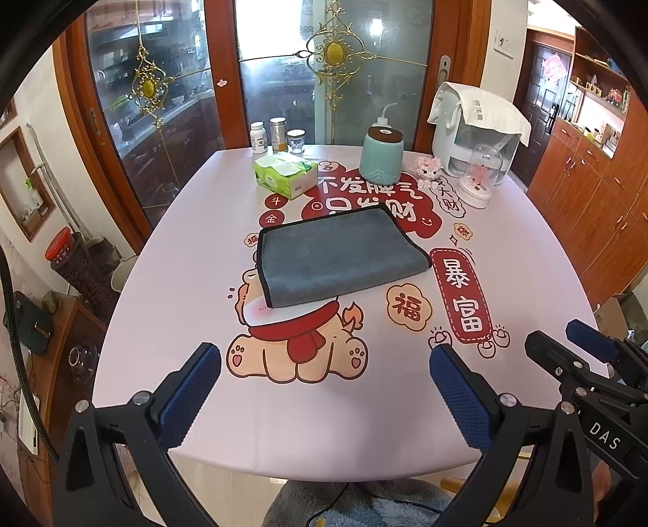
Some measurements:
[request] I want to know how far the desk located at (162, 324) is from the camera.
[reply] Around 0.369 m.
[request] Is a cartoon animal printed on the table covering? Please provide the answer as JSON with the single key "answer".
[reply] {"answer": "yes"}
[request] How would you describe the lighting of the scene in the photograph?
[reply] The scene is brightly and fairly evenly lit.
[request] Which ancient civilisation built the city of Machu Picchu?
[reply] The Inca civilisation
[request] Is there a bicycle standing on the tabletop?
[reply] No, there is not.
